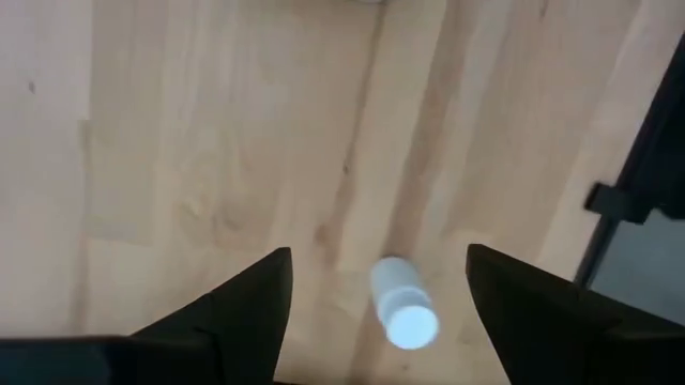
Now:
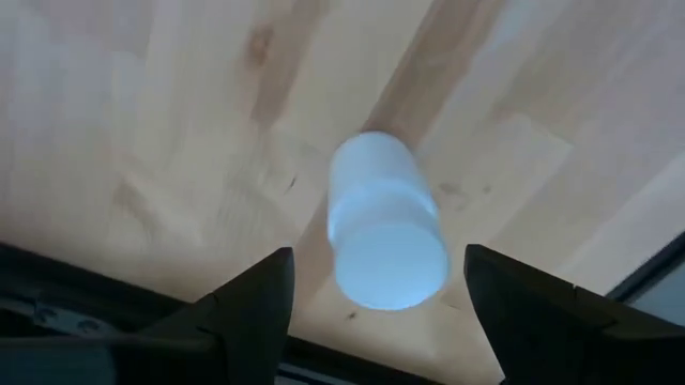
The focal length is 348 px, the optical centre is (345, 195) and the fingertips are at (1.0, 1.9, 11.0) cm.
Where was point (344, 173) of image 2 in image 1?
[378, 284]
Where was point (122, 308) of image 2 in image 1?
out of view
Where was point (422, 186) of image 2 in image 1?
[419, 281]
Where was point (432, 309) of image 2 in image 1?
[454, 348]
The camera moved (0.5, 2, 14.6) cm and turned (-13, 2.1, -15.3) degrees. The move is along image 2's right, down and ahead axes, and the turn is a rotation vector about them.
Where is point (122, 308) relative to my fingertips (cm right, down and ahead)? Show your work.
Same point in image 1: out of view, so can't triangulate
Depth ≈ 18.8 cm
Right of the camera ≈ -12.2 cm
Down from the camera ≈ 6.2 cm
Offset = (right, down, depth) - fingertips = (-12.2, 6.2, 18.8) - (1.0, 1.9, 11.0) = (-13.2, 4.3, 7.8) cm
Would closing now pinch that exact spot? no
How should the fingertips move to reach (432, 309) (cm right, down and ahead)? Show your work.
Same point in image 1: (454, 348)
Lens distortion: small
Without the rotation = (454, 348) rotated by (13, -2.1, 15.3) degrees = (402, 280)
Shift in x = 402 - 432 = -30 px
Pixels from centre = 402 - 345 = 57 px
Depth = (focal length · move right - pixels from centre · move ahead) / shift = (348 · 0.5 - 57 · 14.6) / (-30) = (174 - 832.2) / (-30) = -658.2 / (-30) = 21.9 cm
Right of the camera = (x - centre x) · depth / focal length = (432 - 345) · 21.9 / 348 = 5.5 cm
Down from the camera = (y - centre y) · depth / focal length = (309 - 195) · 21.9 / 348 = 7.2 cm
Offset = (right, down, depth) - fingertips = (5.5, 7.2, 21.9) - (1.0, 1.9, 11.0) = (4.5, 5.3, 10.9) cm
Would closing now pinch that exact spot? no
